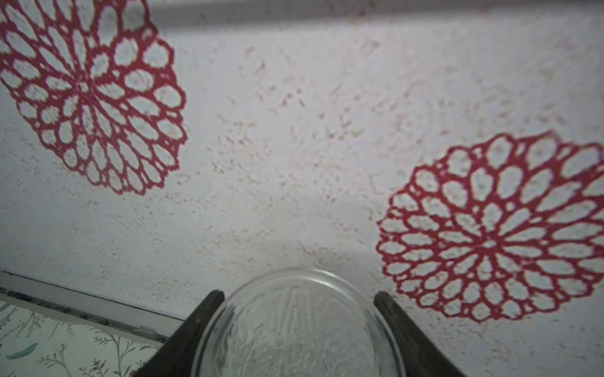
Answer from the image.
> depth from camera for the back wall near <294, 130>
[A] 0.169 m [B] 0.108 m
[A]
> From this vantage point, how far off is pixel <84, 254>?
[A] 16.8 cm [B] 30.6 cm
[B]
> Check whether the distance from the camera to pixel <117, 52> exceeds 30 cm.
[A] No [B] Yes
[A]
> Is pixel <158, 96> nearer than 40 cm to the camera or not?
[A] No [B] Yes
[B]
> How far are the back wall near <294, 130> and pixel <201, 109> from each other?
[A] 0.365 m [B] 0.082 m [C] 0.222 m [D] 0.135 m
[B]
